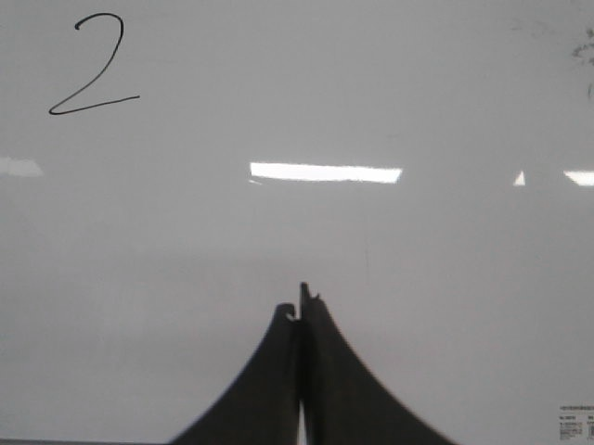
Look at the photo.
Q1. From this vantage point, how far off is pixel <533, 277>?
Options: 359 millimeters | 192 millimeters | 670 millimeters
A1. 359 millimeters

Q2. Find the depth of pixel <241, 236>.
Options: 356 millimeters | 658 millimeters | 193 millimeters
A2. 356 millimeters

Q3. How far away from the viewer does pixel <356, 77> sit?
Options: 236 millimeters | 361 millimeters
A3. 361 millimeters

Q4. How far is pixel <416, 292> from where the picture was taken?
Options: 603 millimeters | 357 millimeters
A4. 357 millimeters

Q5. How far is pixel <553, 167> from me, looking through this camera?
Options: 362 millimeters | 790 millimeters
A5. 362 millimeters

